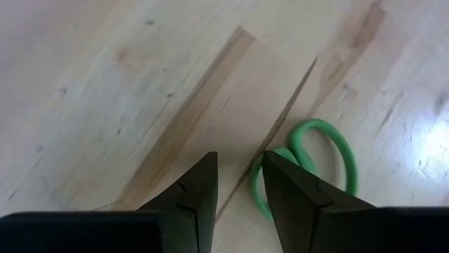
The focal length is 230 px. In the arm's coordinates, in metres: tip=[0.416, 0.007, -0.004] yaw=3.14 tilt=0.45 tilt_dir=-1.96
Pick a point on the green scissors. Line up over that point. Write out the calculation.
Green scissors: at (293, 153)
Spot straight below the gripper: (242, 163)
Offset right in the picture ≈ 0.026 m
Offset up in the picture ≈ 0.005 m
Picture right, in the arm's axes = (cos(yaw), sin(yaw)) = (cos(3.14), sin(3.14)) = (-1.000, 0.002)
Picture up, in the arm's axes = (-sin(yaw), cos(yaw)) = (-0.002, -1.000)
Move = offset right × picture right + offset up × picture up = 0.026 × (-1.000, 0.002) + 0.005 × (-0.002, -1.000) = (-0.026, -0.005) m
Target = tip + move = (0.416, 0.007) + (-0.026, -0.005) = (0.390, 0.002) m
Distance to move = √((-0.026)² + (-0.005)²) = 0.026 m
Lined up before moving (within 0.02 m)? 0.026 ≥ 0.02, so no
